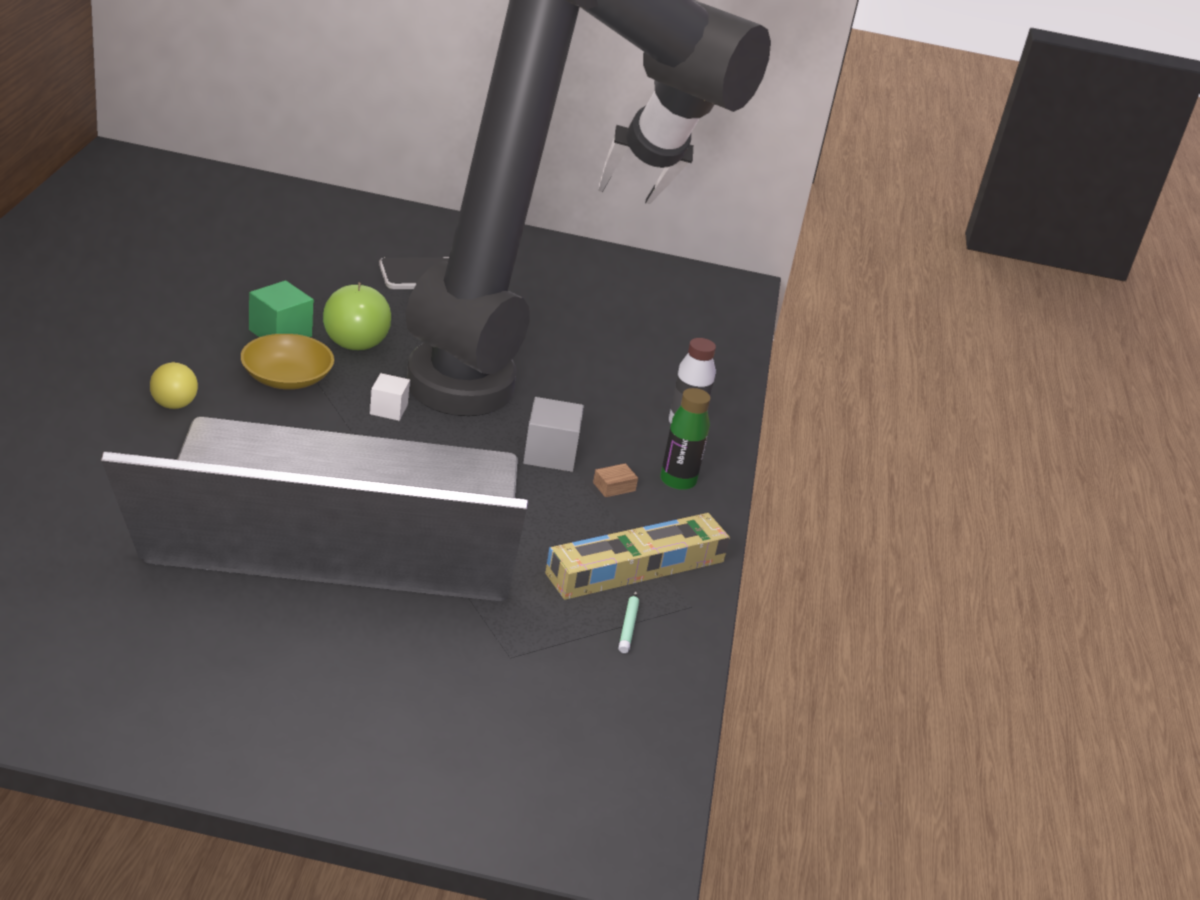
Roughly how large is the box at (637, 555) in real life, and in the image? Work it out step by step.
True span ≈ 19.7 cm
Edges: (547, 575), (728, 536)
Span in pixels = √((728 - 547)² + (575 - 536)²) = 185 px
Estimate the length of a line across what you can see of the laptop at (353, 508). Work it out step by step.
True span ≈ 35.4 cm
Edges: (110, 483), (522, 527)
Span in pixels = √((522 - 110)² + (527 - 483)²) = 414 px
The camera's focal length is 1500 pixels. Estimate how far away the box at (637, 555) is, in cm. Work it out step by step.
Distance = focal length × true span / span in pixels = 1500 × 19.7 / 185 = 159.7 cm
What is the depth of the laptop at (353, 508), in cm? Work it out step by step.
Distance = focal length × true span / span in pixels = 1500 × 35.4 / 414 = 128.3 cm
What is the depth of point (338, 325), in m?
1.763
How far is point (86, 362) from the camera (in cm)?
170.4
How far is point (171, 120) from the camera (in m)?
2.150
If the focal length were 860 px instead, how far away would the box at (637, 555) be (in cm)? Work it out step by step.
Distance = focal length × true span / span in pixels = 860 × 19.7 / 185 = 91.6 cm
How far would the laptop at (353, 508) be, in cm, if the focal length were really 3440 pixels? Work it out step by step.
Distance = focal length × true span / span in pixels = 3440 × 35.4 / 414 = 294.1 cm
